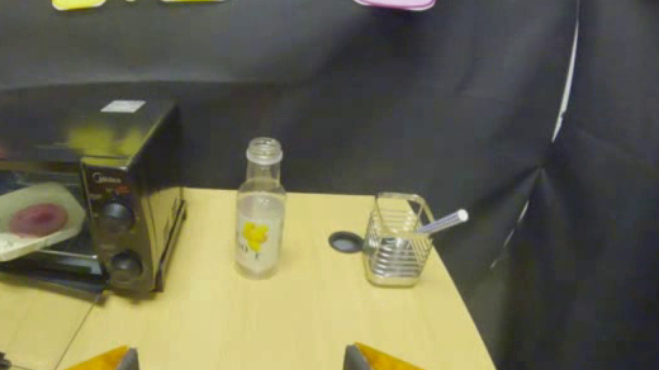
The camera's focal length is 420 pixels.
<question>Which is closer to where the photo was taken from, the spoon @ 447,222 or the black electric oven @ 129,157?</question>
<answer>It's the black electric oven.</answer>
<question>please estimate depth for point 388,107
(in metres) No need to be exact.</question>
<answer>Point 388,107 sits about 0.77 m away.</answer>
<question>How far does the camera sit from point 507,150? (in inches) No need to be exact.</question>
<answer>Close to 33 in.</answer>
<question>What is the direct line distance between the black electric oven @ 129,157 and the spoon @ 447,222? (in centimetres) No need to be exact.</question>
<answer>Close to 36 cm.</answer>
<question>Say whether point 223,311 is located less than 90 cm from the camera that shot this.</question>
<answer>yes</answer>
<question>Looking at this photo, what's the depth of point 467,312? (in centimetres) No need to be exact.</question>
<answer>Roughly 48 cm from the viewpoint.</answer>
